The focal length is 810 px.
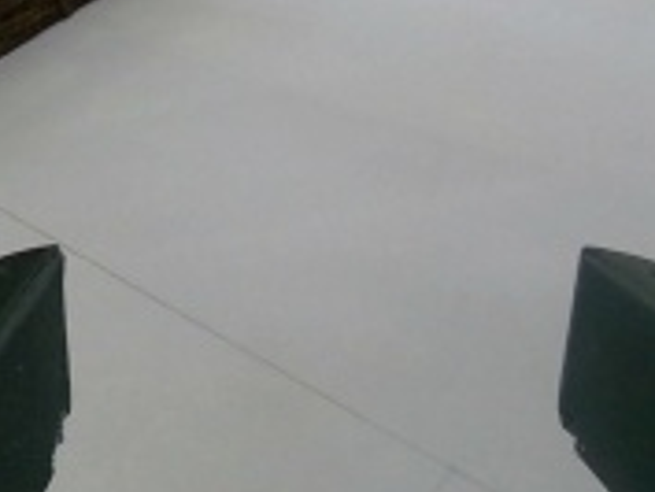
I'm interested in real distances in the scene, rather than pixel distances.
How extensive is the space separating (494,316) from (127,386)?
0.355ft

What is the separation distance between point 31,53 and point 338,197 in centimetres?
19.5

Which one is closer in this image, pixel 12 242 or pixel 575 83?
pixel 12 242

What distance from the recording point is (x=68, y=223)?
0.29 metres

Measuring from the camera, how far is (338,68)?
335 mm

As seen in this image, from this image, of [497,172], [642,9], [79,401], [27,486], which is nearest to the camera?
[27,486]

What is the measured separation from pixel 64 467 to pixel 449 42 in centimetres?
22.5

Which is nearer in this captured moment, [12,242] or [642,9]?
[12,242]

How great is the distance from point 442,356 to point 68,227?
14.4cm

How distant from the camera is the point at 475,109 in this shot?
30.5cm

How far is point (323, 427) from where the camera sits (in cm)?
21.6

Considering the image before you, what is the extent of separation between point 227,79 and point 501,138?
0.392 feet

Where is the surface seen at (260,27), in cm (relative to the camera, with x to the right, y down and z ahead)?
(-3.1, -9.9, 36.6)

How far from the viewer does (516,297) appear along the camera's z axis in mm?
239

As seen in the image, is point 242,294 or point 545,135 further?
point 545,135

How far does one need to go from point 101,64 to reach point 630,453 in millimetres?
324

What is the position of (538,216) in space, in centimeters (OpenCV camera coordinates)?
(6.5, -0.9, 26.1)

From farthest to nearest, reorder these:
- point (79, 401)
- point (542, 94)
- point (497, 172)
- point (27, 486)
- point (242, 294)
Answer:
point (542, 94), point (497, 172), point (242, 294), point (79, 401), point (27, 486)

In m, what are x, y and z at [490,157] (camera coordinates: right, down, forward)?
(0.055, -0.030, 0.284)

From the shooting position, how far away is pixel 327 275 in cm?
25.4

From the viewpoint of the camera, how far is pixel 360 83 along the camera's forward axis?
1.070ft

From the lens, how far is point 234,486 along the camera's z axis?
0.21 metres

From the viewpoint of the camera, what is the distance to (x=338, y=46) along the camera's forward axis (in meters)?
0.35
